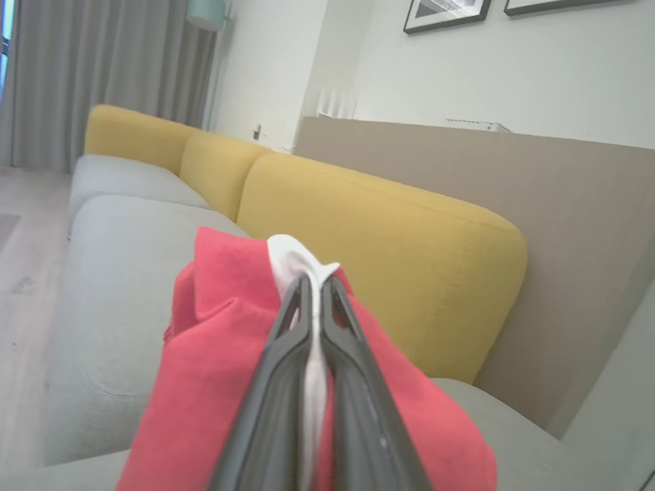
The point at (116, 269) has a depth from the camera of 66.9 centimetres.
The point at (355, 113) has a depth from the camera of 184.4 centimetres.
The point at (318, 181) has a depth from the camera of 108.6 centimetres.
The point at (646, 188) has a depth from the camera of 68.6 centimetres.
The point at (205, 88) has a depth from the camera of 316.7 centimetres.
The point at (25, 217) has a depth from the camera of 162.2 centimetres.
